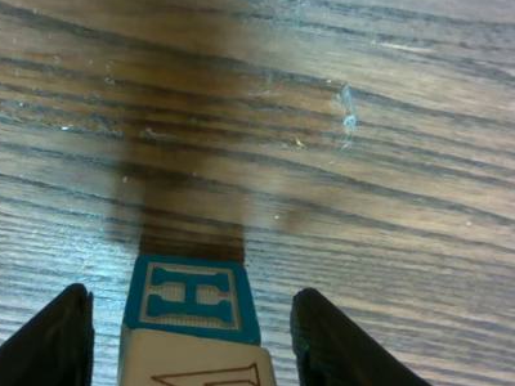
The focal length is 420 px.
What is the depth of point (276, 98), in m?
0.10
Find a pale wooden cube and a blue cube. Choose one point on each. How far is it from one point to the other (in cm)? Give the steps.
Pale wooden cube: pixel (171, 360), depth ≈ 8.1 cm
Blue cube: pixel (188, 297), depth ≈ 9.8 cm
Gap in the image plane ≈ 0.7 cm
Depth gap = 9.8 - 8.1 = 1.7 cm
Straight-line distance = √(gap in the image plane² + depth gap²) = √(0.7² + 1.7²) = 1.8 cm
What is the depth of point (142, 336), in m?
0.09
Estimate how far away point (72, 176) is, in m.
0.11
